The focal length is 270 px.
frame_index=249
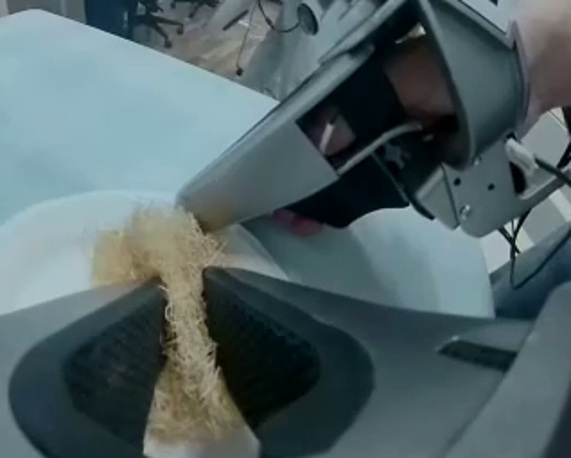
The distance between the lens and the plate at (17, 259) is 8.7 centimetres.
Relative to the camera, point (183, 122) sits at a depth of 18.2 centimetres.
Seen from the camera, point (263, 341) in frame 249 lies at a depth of 8.2 centimetres.
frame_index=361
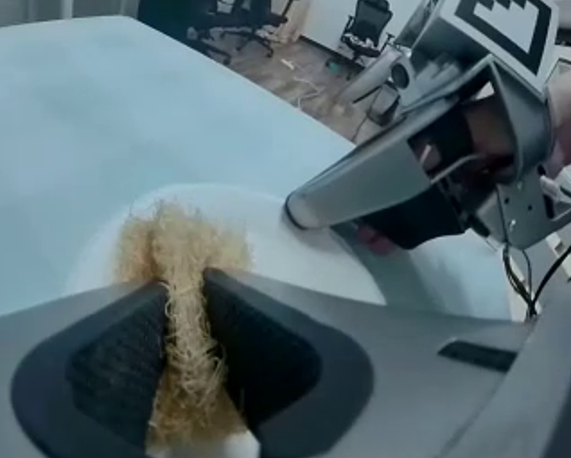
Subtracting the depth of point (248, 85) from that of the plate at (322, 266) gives -10.2 centimetres.
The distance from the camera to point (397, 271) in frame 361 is 21.5 centimetres.
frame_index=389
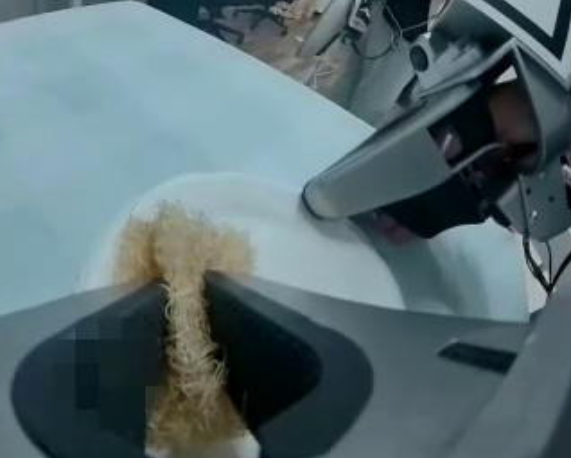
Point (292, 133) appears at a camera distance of 22.1 centimetres.
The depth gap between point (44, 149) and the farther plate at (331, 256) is 6.5 centimetres.
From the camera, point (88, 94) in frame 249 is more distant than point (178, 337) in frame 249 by 5.0 centimetres.
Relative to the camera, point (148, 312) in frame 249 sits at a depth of 8.9 centimetres.
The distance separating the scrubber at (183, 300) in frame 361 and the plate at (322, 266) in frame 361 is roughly 9.2 centimetres.
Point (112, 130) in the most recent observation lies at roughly 13.8 centimetres from the camera.
